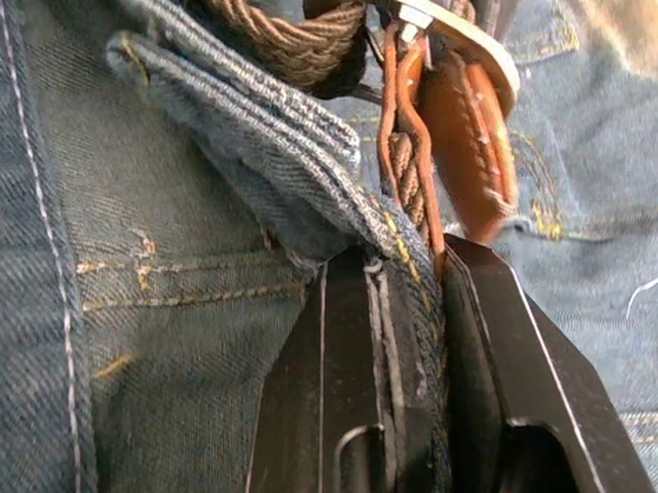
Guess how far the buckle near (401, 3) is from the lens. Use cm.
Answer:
8.4 centimeters
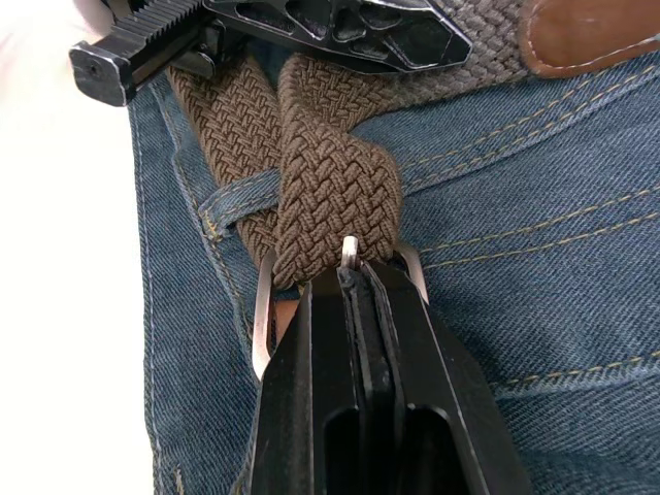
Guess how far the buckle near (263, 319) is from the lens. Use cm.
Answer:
9.1 centimeters
